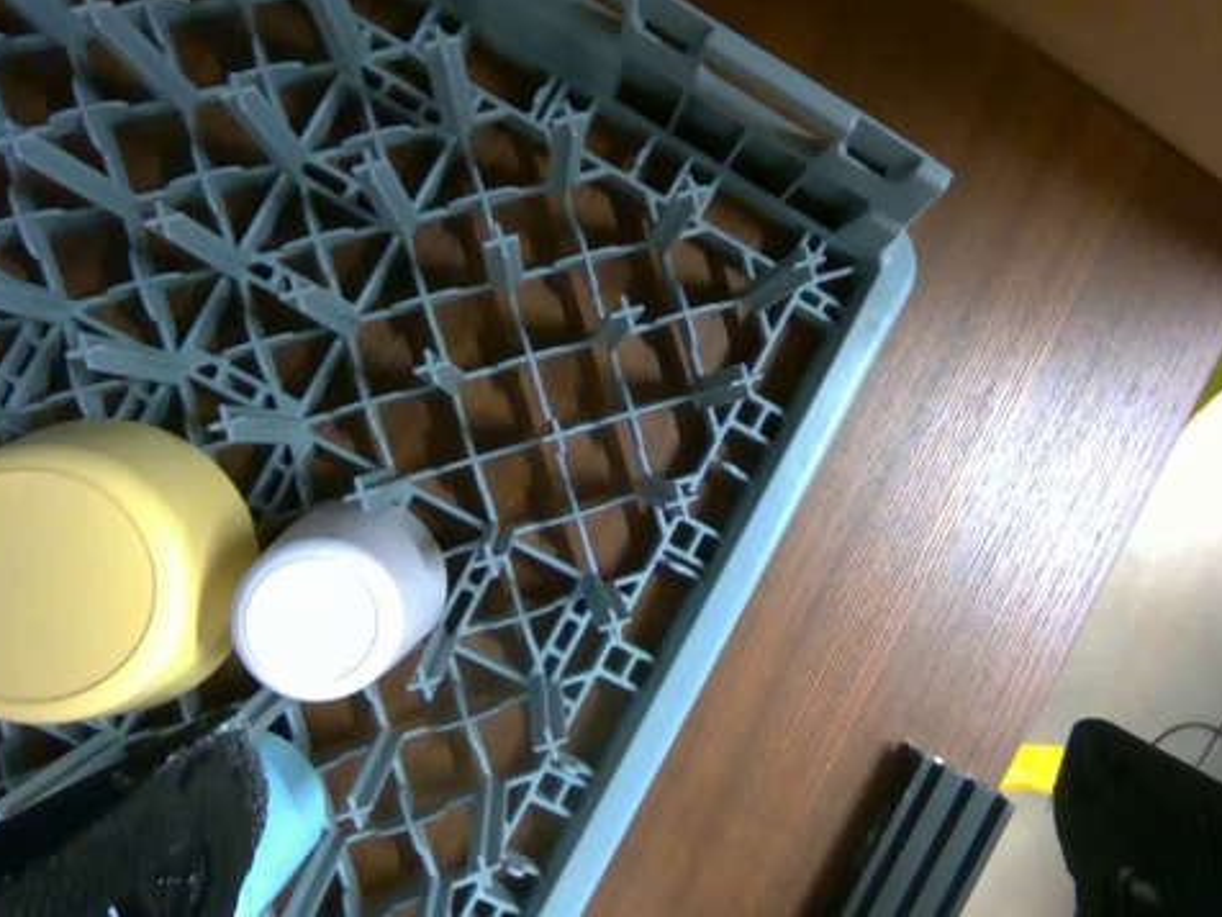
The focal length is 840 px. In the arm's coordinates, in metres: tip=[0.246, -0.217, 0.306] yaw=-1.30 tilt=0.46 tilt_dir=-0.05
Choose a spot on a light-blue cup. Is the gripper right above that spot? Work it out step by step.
Light-blue cup: pixel (293, 825)
Going straight down, the gripper lands at: (559, 530)
Offset right in the picture ≈ -0.108 m
Offset up in the picture ≈ -0.114 m
Picture right, in the arm's axes = (cos(yaw), sin(yaw)) = (cos(-1.30), sin(-1.30)) = (0.267, -0.964)
Picture up, in the arm's axes = (-sin(yaw), cos(yaw)) = (0.964, 0.267)
Move = offset right × picture right + offset up × picture up = -0.108 × (0.267, -0.964) + (-0.114) × (0.964, 0.267) = (-0.139, 0.074) m
Target = tip + move = (0.246, -0.217) + (-0.139, 0.074) = (0.107, -0.143) m
Distance to move = √((-0.139)² + 0.074²) = 0.157 m
Lined up (within 0.02 m)? 0.157 ≥ 0.02, so no
